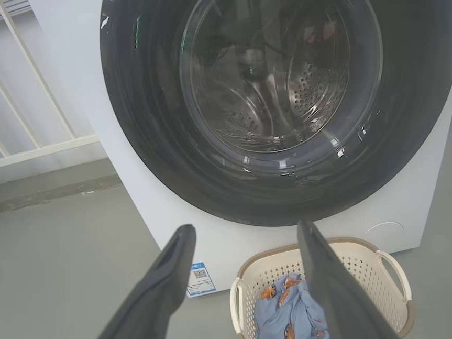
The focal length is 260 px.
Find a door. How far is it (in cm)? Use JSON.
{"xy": [143, 136], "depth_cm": 36.9}
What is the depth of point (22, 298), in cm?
73.4
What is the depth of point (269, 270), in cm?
55.4
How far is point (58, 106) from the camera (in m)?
1.087
